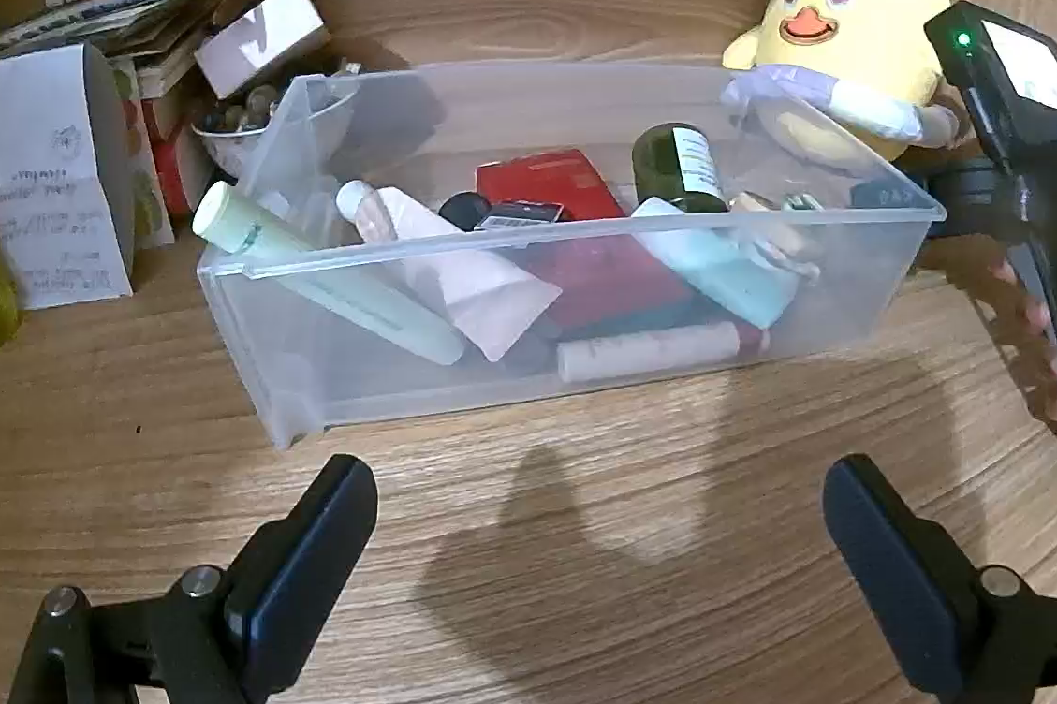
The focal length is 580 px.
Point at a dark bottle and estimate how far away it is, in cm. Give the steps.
Pixel: (671, 158)
Edge pixels: (634, 175), (714, 165)
Span in the image = √((714 - 634)² + (175 - 165)²) = 81 px
True span ≈ 3.8 cm
Distance from the camera = focal length × true span / span in the image = 580 × 3.8 / 81 = 27.2 cm
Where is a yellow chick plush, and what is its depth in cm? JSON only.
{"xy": [853, 2], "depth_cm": 30.5}
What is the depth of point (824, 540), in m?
0.17
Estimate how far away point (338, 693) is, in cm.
11.5
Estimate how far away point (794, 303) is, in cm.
20.8
